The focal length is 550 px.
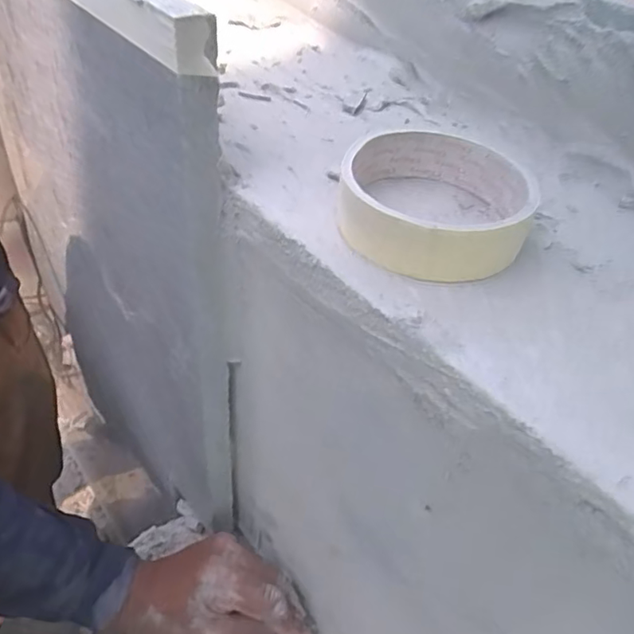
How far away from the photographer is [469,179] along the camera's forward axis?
0.264 m

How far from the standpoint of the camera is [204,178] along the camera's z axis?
0.806 ft

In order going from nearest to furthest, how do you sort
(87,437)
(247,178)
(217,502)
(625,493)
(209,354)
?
(625,493)
(247,178)
(209,354)
(217,502)
(87,437)

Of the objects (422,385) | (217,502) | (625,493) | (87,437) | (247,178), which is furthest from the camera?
(87,437)

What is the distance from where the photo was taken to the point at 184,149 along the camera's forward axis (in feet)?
0.774

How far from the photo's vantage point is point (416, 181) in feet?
0.902

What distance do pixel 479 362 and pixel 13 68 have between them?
388 mm

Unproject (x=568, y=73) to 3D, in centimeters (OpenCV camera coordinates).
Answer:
(12.8, -12.4, 28.1)

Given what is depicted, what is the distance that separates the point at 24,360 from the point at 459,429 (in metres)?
0.600

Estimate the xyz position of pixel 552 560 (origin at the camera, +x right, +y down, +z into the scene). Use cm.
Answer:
(7.9, 8.1, 18.4)

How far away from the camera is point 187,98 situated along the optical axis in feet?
0.717

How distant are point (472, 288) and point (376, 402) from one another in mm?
62

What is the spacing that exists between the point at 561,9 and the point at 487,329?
0.180 m

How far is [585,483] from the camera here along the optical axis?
16.1 centimetres

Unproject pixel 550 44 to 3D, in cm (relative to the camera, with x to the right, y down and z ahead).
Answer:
(11.9, -13.8, 28.1)

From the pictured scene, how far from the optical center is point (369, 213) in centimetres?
21.5

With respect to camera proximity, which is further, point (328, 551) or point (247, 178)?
point (328, 551)

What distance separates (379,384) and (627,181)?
167mm

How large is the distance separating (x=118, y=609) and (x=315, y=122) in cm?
35.2

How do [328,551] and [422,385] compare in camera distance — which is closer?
[422,385]

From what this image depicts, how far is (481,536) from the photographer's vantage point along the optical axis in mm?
211

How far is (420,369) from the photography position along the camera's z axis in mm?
200

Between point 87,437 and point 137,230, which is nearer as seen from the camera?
point 137,230
